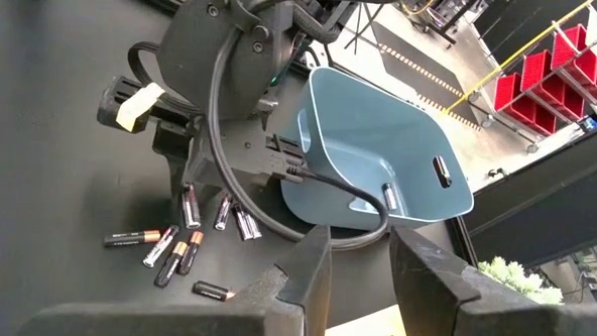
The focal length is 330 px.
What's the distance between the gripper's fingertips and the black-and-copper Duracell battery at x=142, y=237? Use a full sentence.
The Euclidean distance from the gripper fingertips to the black-and-copper Duracell battery at x=142, y=237 is 25.9cm.

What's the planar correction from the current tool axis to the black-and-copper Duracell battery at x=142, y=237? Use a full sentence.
To line the gripper up with the black-and-copper Duracell battery at x=142, y=237 in its own frame, it should move 17.8cm to the left and 9.4cm down.

